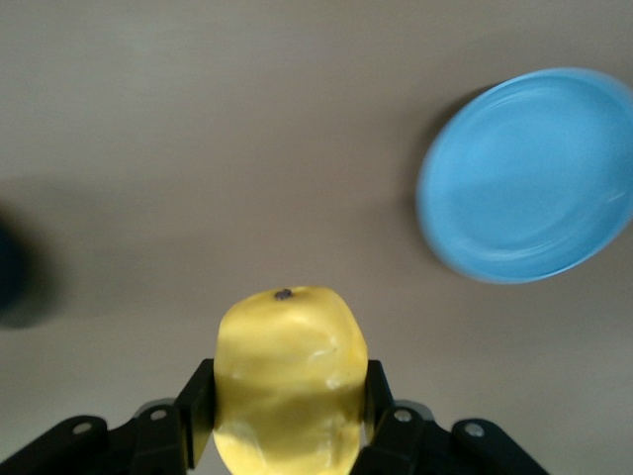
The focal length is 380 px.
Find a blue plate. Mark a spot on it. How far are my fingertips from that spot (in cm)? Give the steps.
Where the fingertips would meet: pixel (293, 378), depth ≈ 16.4 cm
Blue plate: pixel (526, 182), depth ≈ 36.7 cm
Ahead = object depth - fingertip depth = 36.7 - 16.4 = 20.3 cm
Right of the fingertips ≈ 21.1 cm
Down from the fingertips ≈ -11.4 cm
Straight-line distance = √(ahead² + right² + down²) = √(20.3² + 21.1² + (-11.4)²) = 31.4 cm
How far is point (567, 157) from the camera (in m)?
0.356
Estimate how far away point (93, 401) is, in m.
0.514
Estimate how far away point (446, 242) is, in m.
0.384
